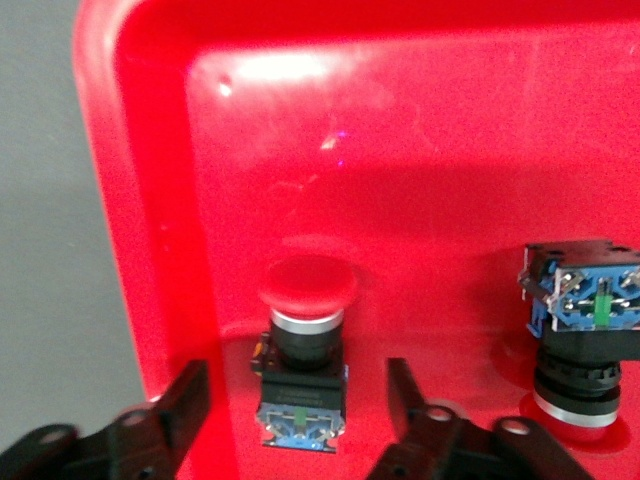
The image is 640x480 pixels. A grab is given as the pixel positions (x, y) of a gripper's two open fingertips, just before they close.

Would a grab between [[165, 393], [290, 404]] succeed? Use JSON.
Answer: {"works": false, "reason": "finger_hits_object"}

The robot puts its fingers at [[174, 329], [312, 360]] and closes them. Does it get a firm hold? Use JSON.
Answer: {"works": false, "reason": "finger_hits_object"}

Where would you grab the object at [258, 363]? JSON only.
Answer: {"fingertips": [[234, 338], [372, 350]]}

